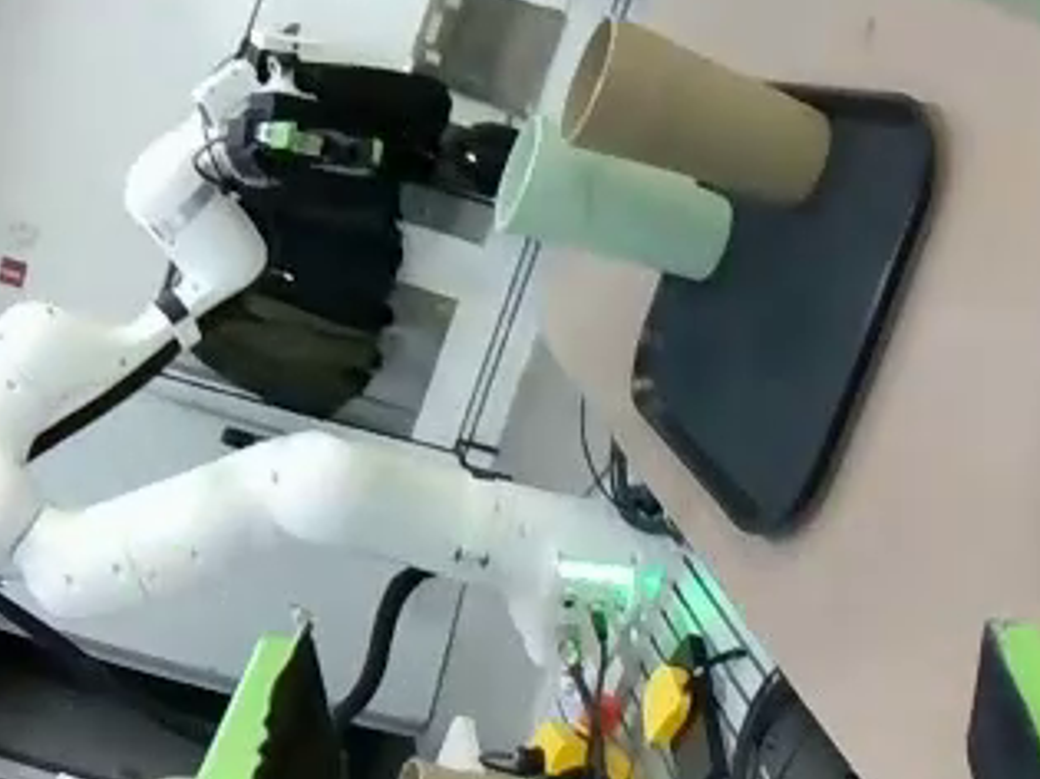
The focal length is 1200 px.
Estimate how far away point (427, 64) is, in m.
4.42
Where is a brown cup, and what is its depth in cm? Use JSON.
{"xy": [655, 103], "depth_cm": 69.5}
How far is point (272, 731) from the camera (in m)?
0.13
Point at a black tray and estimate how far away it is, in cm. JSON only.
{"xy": [757, 354], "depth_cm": 76.0}
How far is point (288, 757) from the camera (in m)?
0.13
